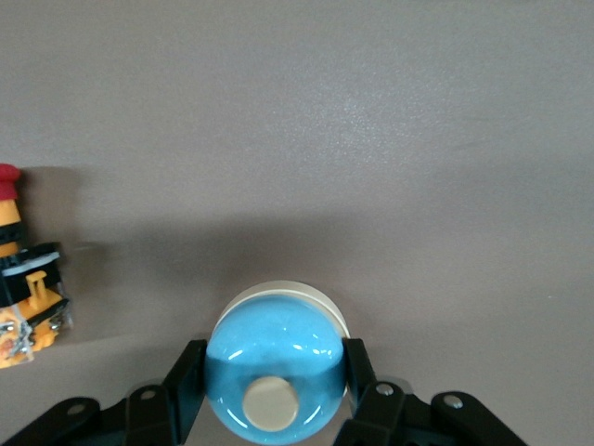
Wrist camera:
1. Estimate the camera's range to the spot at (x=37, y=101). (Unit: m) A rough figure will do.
0.15 m
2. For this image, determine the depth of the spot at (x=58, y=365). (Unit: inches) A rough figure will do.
6 in
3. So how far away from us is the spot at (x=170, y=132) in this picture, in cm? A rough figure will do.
15 cm
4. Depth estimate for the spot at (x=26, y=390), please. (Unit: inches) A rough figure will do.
6 in
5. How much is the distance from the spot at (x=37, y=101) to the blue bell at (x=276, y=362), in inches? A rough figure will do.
6 in
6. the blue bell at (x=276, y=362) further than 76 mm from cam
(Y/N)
Y
